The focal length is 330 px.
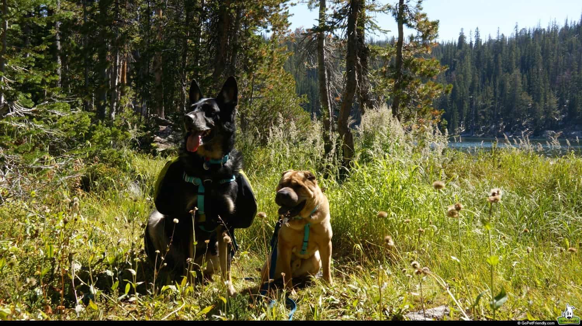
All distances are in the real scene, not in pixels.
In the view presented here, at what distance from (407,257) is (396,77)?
13473mm

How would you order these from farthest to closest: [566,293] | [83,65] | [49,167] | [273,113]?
[273,113]
[83,65]
[49,167]
[566,293]

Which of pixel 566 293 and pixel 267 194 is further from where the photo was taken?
pixel 267 194

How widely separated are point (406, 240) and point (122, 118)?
1002 cm

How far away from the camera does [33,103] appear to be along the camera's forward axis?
450 cm

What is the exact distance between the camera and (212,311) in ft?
8.13

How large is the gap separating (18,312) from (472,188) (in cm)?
532

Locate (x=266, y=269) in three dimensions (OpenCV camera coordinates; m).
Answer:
(-0.21, 0.92, 2.89)

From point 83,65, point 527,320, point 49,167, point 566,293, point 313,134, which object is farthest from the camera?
point 83,65

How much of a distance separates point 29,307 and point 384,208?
3292mm

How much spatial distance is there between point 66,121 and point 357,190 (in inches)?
180

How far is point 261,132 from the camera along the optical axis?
514 inches

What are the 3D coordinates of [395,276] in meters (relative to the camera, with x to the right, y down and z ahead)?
(0.91, 0.98, 2.88)

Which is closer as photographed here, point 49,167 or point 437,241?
point 437,241

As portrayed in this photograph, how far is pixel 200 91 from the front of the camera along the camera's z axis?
312cm

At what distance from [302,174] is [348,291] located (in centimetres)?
100

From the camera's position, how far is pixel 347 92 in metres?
7.31

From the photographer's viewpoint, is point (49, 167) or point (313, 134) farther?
point (313, 134)

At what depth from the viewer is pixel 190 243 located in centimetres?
285

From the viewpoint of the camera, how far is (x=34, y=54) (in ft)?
14.5

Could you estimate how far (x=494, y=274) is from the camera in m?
2.73

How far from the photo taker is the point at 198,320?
219 centimetres

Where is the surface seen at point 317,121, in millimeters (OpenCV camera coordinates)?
(586, -911, 7316)
